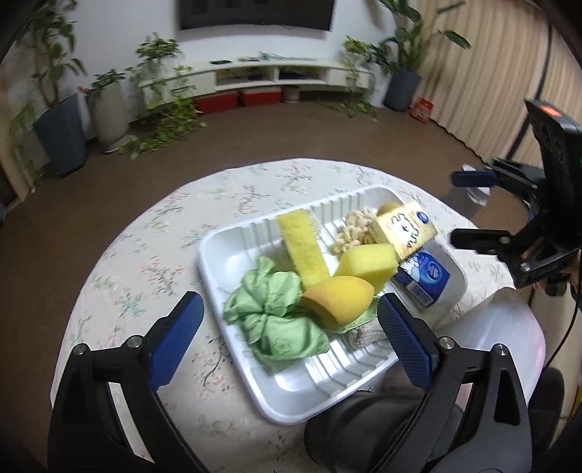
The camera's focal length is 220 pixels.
Give the pixel coordinates of a crumpled green cloth. (Use 'can't see it' if it's out of view.)
(276, 320)
How far does pixel (111, 306) sit from pixel (103, 274) in cm? Reply in plain English.
Pixel (103, 274) and pixel (111, 306) are 4.8cm apart.
Tell me the distance from the viewpoint to the floral cloth at (145, 262). (Unit: cm) Reply in plain English. (Use 'can't see it' if it's out of view.)
From the viewpoint of this photo, the floral cloth at (145, 262) is 22.2cm away.
Do you see a yellow sponge block anywhere? Answer yes or no.
Yes
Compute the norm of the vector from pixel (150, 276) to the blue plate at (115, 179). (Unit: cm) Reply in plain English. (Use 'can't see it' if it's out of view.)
can't see it
Does the photo show a long yellow sponge? Answer yes or no.
Yes
